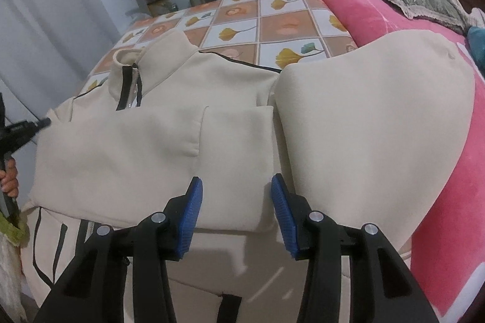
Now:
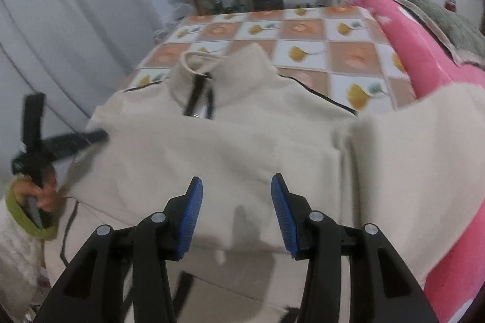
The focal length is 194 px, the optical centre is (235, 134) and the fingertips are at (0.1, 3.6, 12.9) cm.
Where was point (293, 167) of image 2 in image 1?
[216, 133]
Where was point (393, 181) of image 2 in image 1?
[326, 128]
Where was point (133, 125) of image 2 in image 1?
[79, 127]
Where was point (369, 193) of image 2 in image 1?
[296, 144]
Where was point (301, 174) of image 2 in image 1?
[225, 139]
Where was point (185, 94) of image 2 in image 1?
[118, 88]
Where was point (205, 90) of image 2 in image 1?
[134, 80]
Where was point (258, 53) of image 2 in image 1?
[179, 35]
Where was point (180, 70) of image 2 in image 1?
[113, 66]
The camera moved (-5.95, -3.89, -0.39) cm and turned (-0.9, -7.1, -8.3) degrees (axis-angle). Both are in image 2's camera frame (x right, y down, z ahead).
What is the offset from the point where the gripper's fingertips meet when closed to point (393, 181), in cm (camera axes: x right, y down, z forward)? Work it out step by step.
In image 1: (326, 128)
Lens distortion: too large to triangulate
Estimated depth ≈ 13.0 cm
Right of the camera ≈ 14.5 cm
Down from the camera ≈ 4.3 cm
From the fingertips = (right, down, depth) - fingertips = (14.5, 4.3, 13.0) - (0.1, 3.6, 12.9) = (14.4, 0.7, 0.1) cm
Between the fingers? no
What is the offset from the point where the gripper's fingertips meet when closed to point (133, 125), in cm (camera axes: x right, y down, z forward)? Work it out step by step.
In image 1: (79, 127)
Lens distortion: too large to triangulate
Estimated depth ≈ 28.8 cm
Right of the camera ≈ -16.9 cm
Down from the camera ≈ -1.5 cm
From the fingertips = (right, down, depth) - fingertips = (-16.9, -1.5, 28.8) - (0.1, 3.6, 12.9) = (-17.0, -5.1, 15.9) cm
Between the fingers? no
